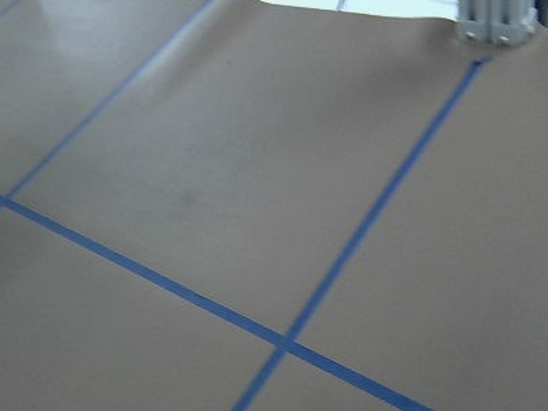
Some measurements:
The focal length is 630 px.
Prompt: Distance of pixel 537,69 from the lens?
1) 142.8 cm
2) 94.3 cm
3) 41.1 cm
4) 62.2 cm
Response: 4) 62.2 cm

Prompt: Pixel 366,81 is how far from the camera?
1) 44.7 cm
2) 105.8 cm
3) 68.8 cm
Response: 3) 68.8 cm

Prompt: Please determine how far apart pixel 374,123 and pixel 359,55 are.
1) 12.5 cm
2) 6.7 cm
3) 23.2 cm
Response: 1) 12.5 cm

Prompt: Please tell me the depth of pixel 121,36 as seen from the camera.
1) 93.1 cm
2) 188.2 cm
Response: 1) 93.1 cm

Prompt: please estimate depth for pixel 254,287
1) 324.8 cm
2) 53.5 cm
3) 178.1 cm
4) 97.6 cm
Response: 2) 53.5 cm

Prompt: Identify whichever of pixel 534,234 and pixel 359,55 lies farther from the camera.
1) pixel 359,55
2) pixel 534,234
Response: 1) pixel 359,55

